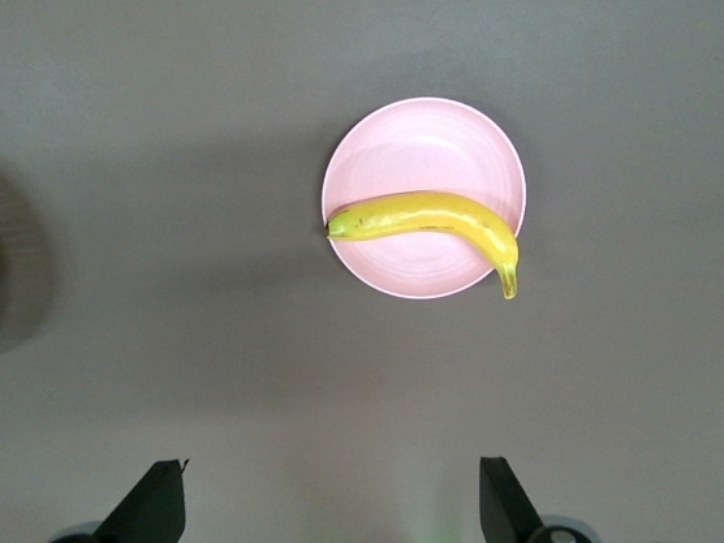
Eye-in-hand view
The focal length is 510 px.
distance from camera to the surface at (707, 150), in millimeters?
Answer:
It's roughly 492 mm from the lens.
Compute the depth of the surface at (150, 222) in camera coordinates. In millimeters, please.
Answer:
About 527 mm from the camera.
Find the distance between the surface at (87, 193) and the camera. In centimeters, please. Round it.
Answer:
Around 52 cm.
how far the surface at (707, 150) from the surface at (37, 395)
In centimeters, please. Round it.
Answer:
That's roughly 79 cm.
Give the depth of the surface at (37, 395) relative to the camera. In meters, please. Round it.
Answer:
It's 0.60 m away.
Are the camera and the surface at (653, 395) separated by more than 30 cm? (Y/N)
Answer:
Y
